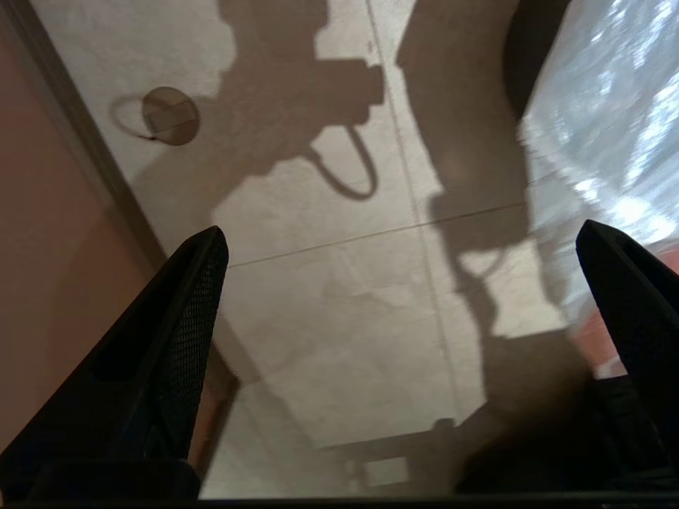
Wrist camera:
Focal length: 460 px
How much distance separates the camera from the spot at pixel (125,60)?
461 millimeters

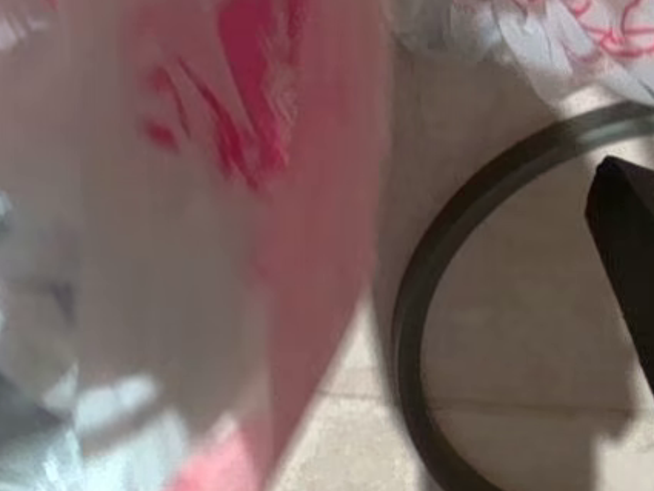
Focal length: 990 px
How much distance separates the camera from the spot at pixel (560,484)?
547 millimeters

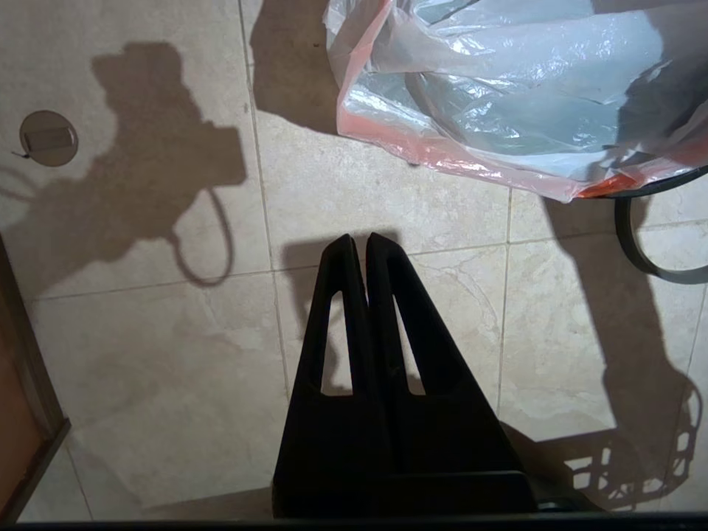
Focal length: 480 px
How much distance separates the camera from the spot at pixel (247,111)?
527 millimeters

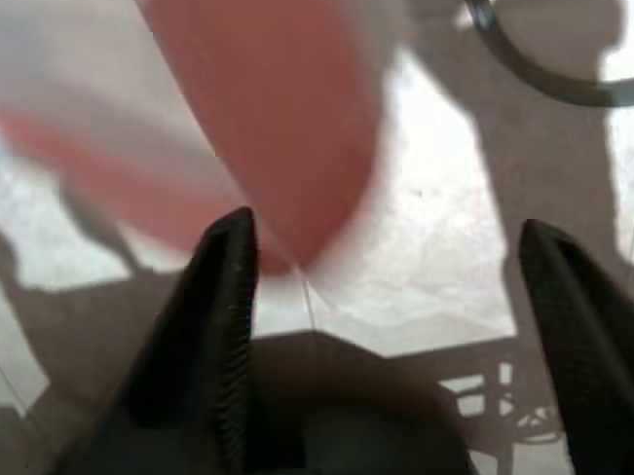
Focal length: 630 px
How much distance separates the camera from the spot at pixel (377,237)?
541 millimeters

